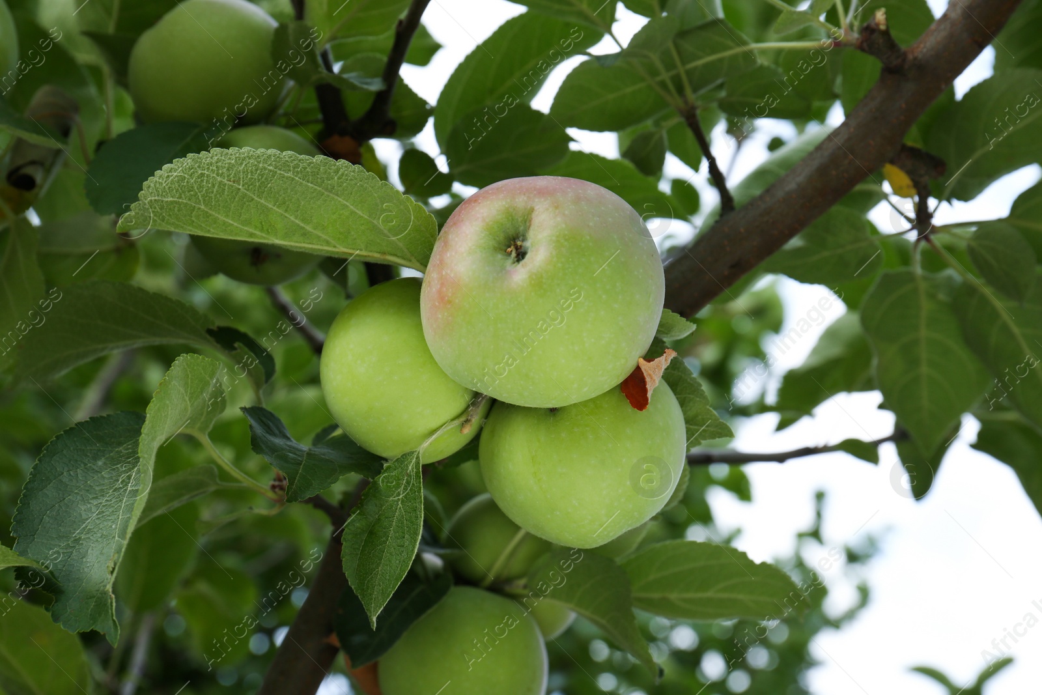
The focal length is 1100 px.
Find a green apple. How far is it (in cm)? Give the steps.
Position in the image: (542, 291)
Opposite edges: (425, 333), (656, 249)
Size in the image = √((656 - 425)² + (333 - 249)²) = 246 px
Real size ≈ 6.4 cm
Distance = focal length × real size / size in the image = 1100 × 6.4 / 246 = 28.6 cm
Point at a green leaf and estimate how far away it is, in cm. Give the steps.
Position in the image: (289, 205)
Opposite edges: (145, 187), (436, 227)
Size in the image = √((436 - 145)² + (227 - 187)²) = 294 px
Real size ≈ 8.0 cm
Distance = focal length × real size / size in the image = 1100 × 8.0 / 294 = 29.9 cm
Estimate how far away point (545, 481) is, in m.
0.309
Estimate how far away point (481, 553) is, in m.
0.438
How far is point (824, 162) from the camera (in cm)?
40.5
